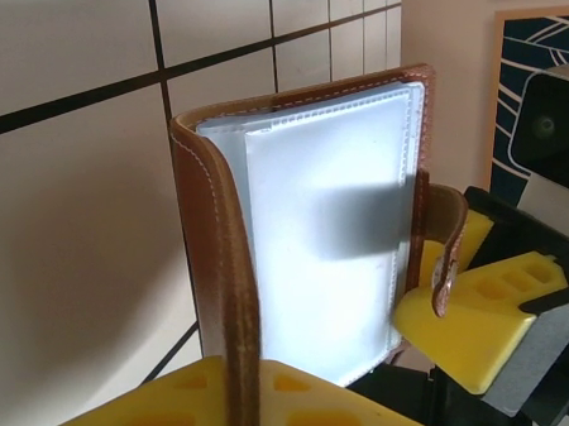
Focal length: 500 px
depth margin pixel (148,38) over pixel (296,389)	77 mm
depth margin pixel (264,67) over pixel (463,317)	76 mm
depth margin pixel (551,43) over pixel (138,53)	460 mm
depth reading for pixel (276,48)	254 mm
pixel (463,317)–pixel (138,53) distance	134 mm
